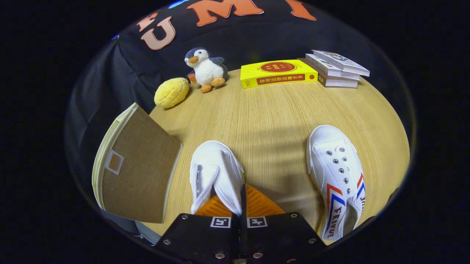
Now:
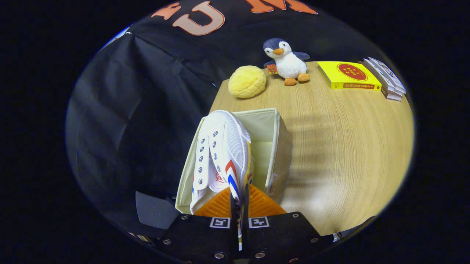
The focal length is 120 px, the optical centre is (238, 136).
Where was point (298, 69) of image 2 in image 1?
[211, 74]
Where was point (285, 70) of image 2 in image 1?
[199, 77]
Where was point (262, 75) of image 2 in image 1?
[180, 84]
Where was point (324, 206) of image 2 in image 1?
hidden
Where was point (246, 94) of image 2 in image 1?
[165, 103]
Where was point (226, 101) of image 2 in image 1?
[157, 111]
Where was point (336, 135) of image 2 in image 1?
[229, 132]
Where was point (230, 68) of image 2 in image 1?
hidden
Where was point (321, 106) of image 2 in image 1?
[224, 106]
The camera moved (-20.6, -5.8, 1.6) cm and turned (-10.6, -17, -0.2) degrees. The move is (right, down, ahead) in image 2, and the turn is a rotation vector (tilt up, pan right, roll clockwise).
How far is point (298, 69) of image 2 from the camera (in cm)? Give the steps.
In image 1: (211, 74)
Lens distortion: too large to triangulate
Depth by eye ~ 33.2 cm
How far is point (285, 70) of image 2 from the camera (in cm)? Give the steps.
In image 1: (199, 77)
Lens distortion: too large to triangulate
Depth by eye ~ 35.5 cm
